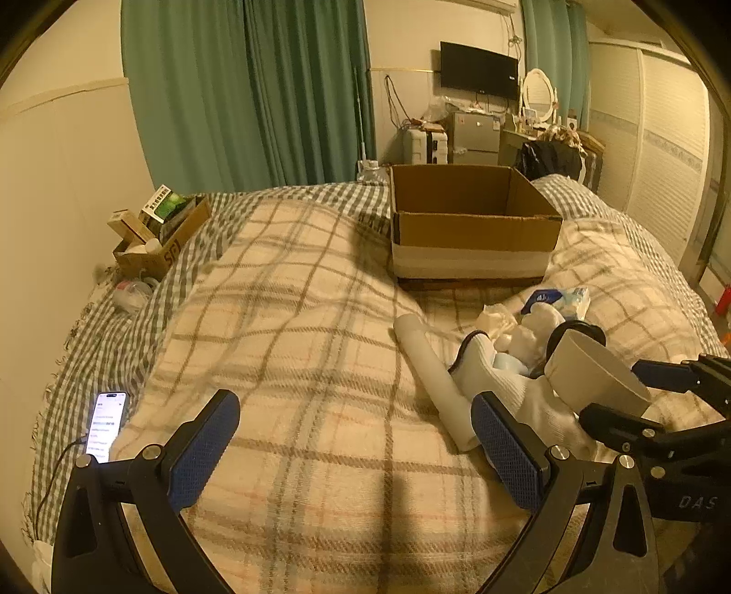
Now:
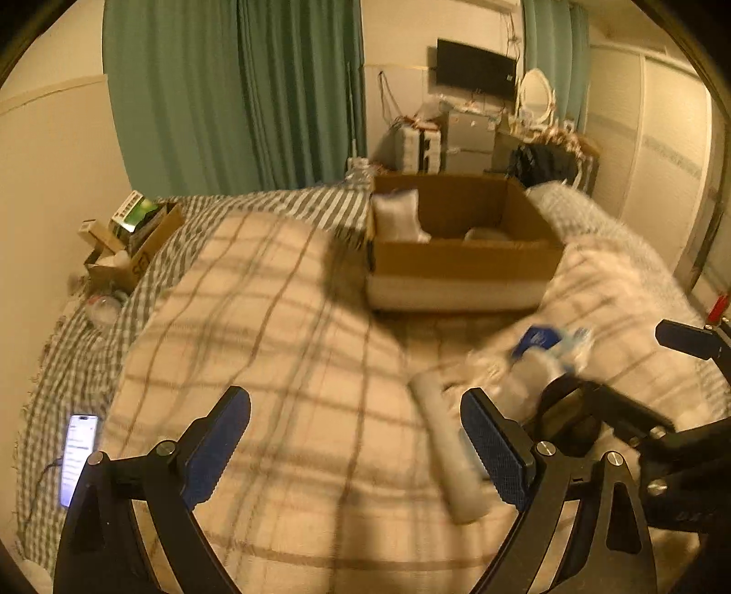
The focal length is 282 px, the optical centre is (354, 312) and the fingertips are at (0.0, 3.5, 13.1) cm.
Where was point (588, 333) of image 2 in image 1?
[586, 290]
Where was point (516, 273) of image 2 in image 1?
[521, 243]
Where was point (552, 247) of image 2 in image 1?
[551, 218]
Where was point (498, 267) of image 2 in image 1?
[504, 237]
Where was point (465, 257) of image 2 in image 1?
[476, 227]
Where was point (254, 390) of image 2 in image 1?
[305, 331]
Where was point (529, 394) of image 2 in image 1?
[537, 339]
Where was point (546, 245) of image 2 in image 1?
[546, 217]
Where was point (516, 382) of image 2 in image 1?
[525, 329]
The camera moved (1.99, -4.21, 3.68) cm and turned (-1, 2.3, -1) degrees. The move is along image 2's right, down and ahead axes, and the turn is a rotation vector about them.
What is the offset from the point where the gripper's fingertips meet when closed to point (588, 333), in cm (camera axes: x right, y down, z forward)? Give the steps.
Match in image 1: (586, 290)
Lens distortion: too large to triangulate
Depth by eye ≈ 19.1 cm
Right of the camera ≈ 21.4 cm
Down from the camera ≈ 1.9 cm
From the fingertips = (right, down, depth) − fingertips = (21.4, 1.9, 19.1) − (0.0, 3.5, 13.1) = (21.4, -1.6, 6.0) cm
Between the fingers? no
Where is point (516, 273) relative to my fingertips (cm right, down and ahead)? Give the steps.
Match in image 1: (521, 243)
Lens distortion: too large to triangulate
Depth by eye ≈ 25.1 cm
Right of the camera ≈ 16.6 cm
Down from the camera ≈ -4.0 cm
From the fingertips = (right, down, depth) − fingertips = (16.6, -4.0, 25.1) − (0.0, 3.5, 13.1) = (16.6, -7.5, 12.0) cm
Between the fingers? no
